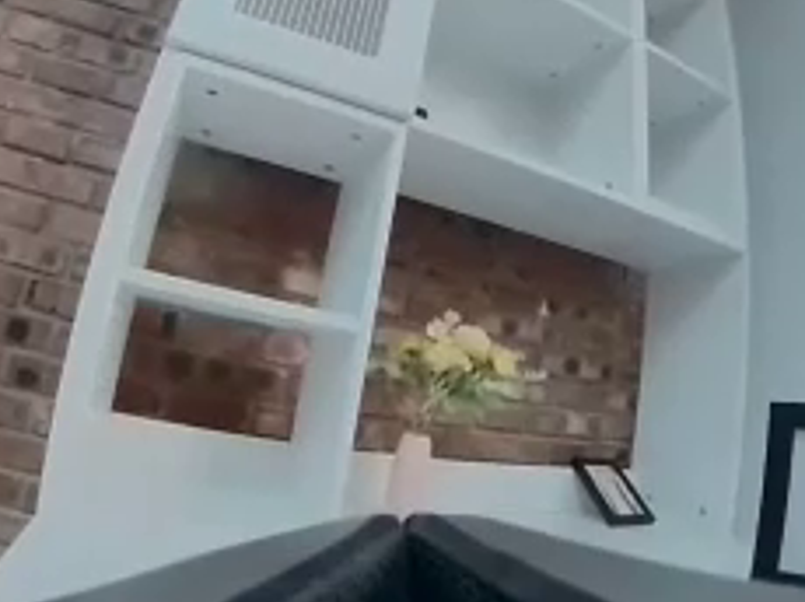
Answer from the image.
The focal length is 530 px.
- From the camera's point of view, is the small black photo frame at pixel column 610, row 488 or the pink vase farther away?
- the small black photo frame
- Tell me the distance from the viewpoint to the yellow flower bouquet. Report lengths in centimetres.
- 72.3 cm
